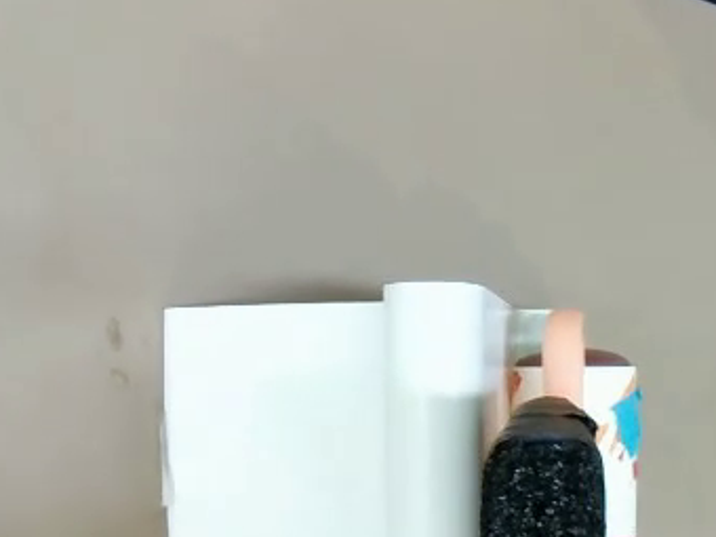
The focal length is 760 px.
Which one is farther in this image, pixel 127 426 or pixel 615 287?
pixel 615 287

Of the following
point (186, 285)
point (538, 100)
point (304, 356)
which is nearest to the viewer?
point (304, 356)

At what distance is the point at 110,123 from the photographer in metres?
0.254

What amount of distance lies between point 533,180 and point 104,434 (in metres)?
0.189

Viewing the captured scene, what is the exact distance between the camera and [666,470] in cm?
31.1

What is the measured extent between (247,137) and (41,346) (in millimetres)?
100

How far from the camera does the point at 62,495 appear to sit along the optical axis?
0.240 meters

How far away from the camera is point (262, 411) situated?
0.773 ft

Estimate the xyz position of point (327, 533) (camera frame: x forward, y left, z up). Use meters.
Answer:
(0.219, 0.010, -0.078)

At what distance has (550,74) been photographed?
1.007 ft

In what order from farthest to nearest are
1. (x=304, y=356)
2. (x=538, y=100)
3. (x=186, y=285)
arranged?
(x=538, y=100) → (x=186, y=285) → (x=304, y=356)

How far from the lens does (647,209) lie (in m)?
0.317

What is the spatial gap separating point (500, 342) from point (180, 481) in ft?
0.390

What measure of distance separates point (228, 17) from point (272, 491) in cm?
16.6

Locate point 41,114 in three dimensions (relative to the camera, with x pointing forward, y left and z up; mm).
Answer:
(247, 110, 55)

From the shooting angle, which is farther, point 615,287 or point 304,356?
point 615,287

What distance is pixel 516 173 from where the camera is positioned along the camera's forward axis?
0.978ft

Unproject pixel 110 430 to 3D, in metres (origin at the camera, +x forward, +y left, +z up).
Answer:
(0.247, 0.085, -0.052)

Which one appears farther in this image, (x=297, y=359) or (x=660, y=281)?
(x=660, y=281)

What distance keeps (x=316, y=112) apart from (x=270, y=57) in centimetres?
2.7

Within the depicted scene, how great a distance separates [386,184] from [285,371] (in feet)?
0.280

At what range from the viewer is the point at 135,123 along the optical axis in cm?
25.7

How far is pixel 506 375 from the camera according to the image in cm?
21.1
